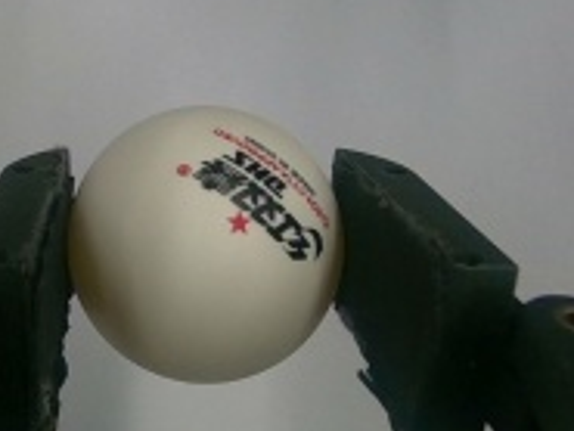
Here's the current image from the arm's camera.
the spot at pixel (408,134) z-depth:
242 millimetres.
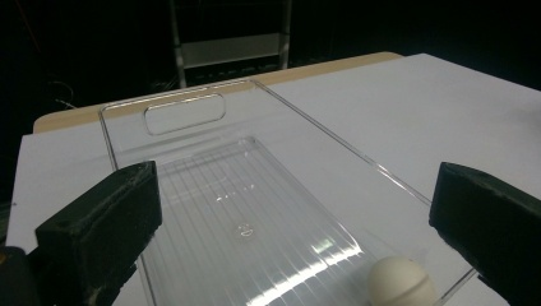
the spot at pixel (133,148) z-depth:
333 millimetres.
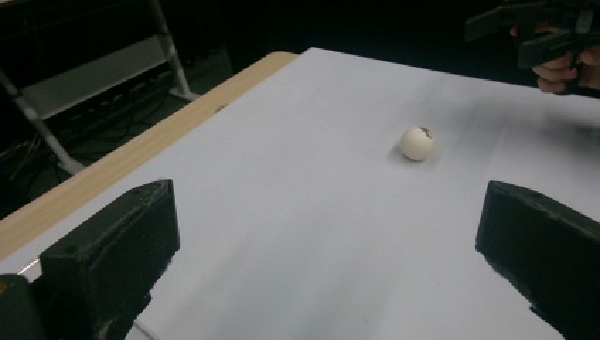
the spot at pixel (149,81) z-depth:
2103 millimetres.
